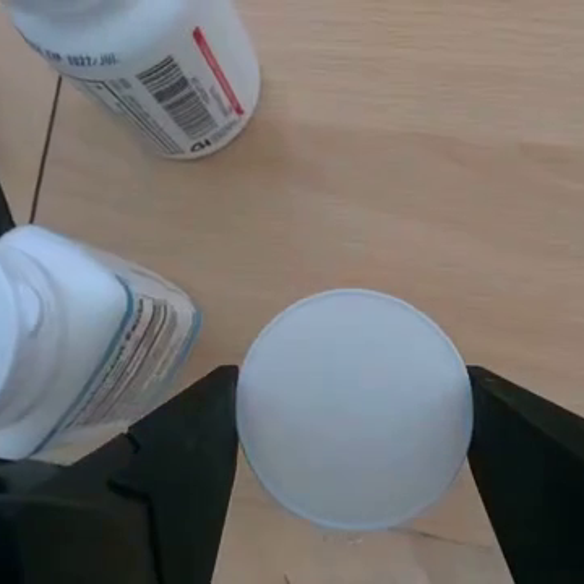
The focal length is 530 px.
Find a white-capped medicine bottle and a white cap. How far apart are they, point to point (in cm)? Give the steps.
White-capped medicine bottle: at (356, 404), depth: about 9.6 cm
White cap: at (261, 412), depth: about 9.6 cm
Gap across the image: about 1.7 cm
Depth gap = 9.6 - 9.6 = 0.0 cm
Straight-line distance = sqrt(gap across the image^2 + depth gap^2) = sqrt(1.7^2 + 0.0^2) = 1.7 cm
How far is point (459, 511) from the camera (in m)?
0.155
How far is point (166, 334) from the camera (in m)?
0.149
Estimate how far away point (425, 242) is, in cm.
16.6
